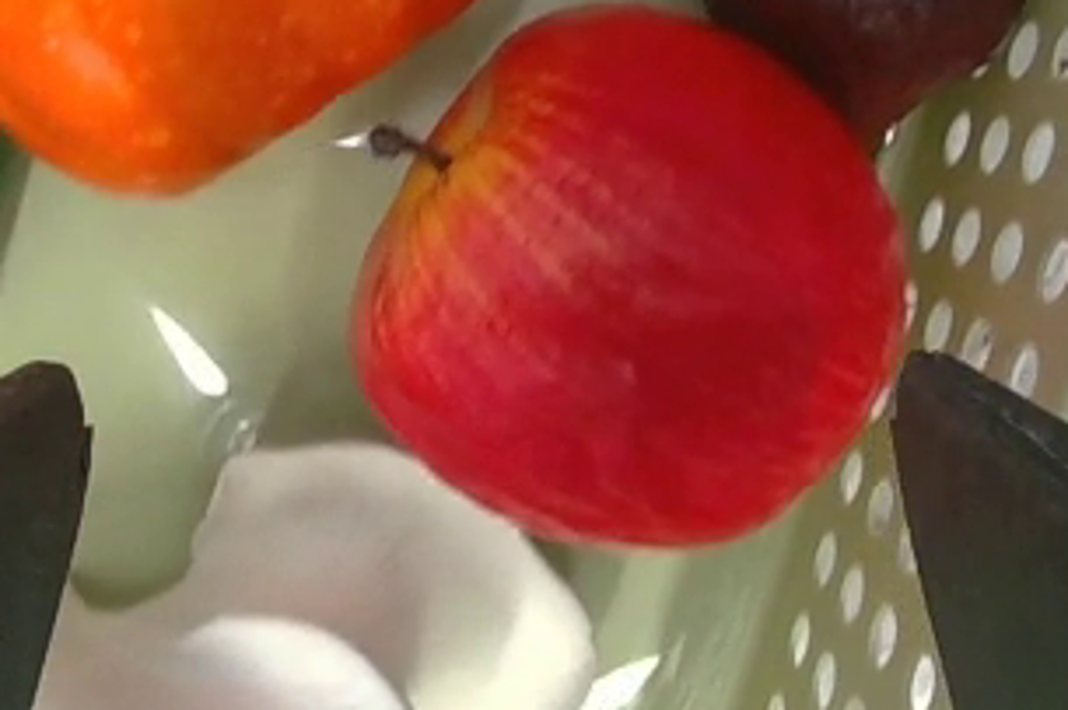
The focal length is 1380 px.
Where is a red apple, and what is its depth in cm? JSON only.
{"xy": [628, 302], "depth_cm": 17.3}
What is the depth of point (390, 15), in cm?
17.8
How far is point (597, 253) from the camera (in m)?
0.173
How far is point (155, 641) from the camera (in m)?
0.208
